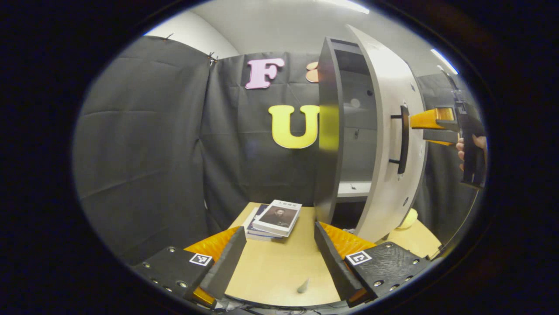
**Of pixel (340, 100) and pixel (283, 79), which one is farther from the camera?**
Farther: pixel (283, 79)

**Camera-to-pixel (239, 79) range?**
It's 0.851 metres away.

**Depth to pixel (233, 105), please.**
Approximately 0.889 metres.

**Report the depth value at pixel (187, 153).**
It's about 0.768 metres away.

